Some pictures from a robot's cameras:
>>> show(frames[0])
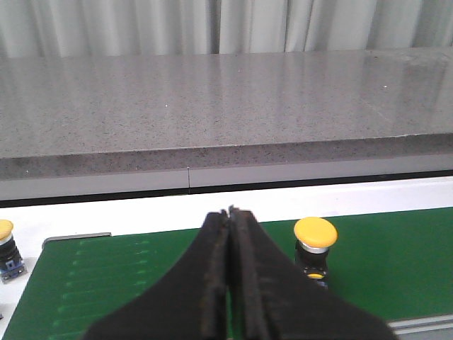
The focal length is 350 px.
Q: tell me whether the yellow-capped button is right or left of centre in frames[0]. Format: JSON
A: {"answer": "right"}
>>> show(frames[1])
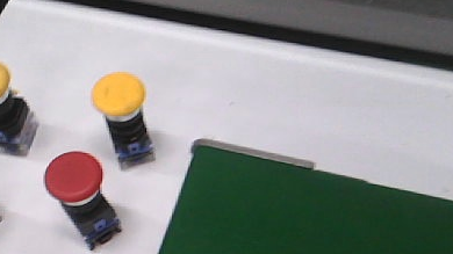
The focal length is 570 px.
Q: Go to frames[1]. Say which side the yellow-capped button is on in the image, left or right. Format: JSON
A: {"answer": "left"}
